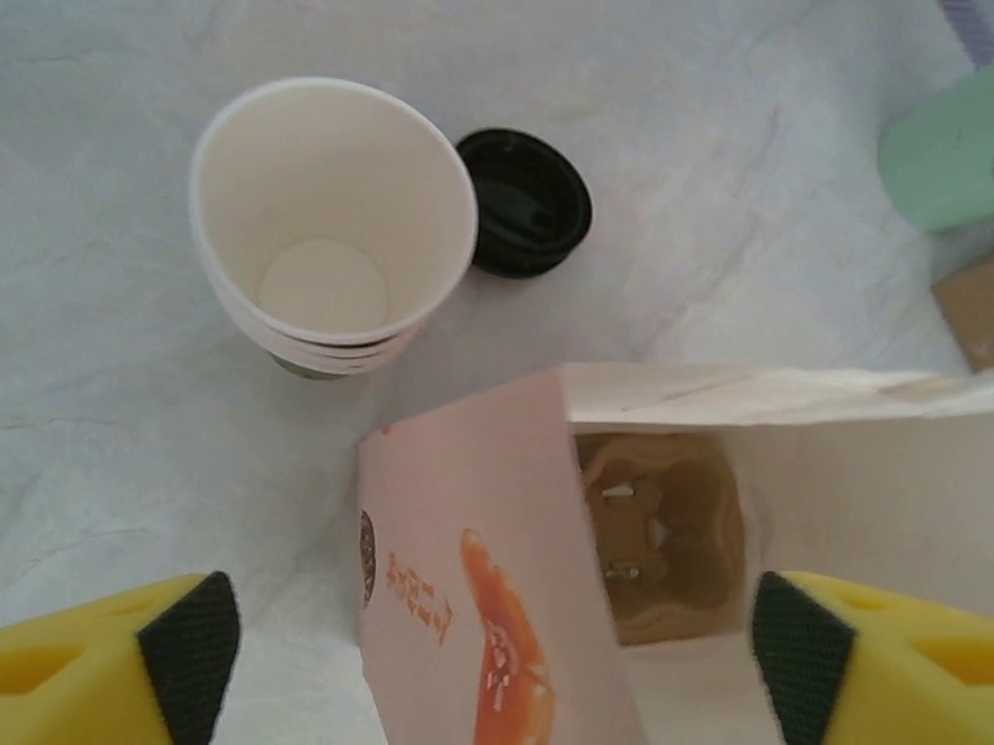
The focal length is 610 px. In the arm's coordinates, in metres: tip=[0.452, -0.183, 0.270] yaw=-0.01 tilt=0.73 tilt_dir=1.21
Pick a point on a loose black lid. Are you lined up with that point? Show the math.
Loose black lid: pixel (524, 202)
Going straight down, the gripper lands at: (355, 540)
Gap right in the image ≈ 0.090 m
Gap up in the image ≈ 0.195 m
Image right, in the arm's axes = (cos(yaw), sin(yaw)) = (cos(-0.01), sin(-0.01)) = (1.000, -0.010)
Image up, in the arm's axes = (-sin(yaw), cos(yaw)) = (0.010, 1.000)
Move = gap right × image right + gap up × image up = 0.090 × (1.000, -0.010) + 0.195 × (0.010, 1.000) = (0.092, 0.194) m
New position = tip + move = (0.452, -0.183) + (0.092, 0.194) = (0.544, 0.011) m
Length of the move = √(0.092² + 0.194²) = 0.215 m
Lined up (within 0.02 m)? 0.215 ≥ 0.02, so no
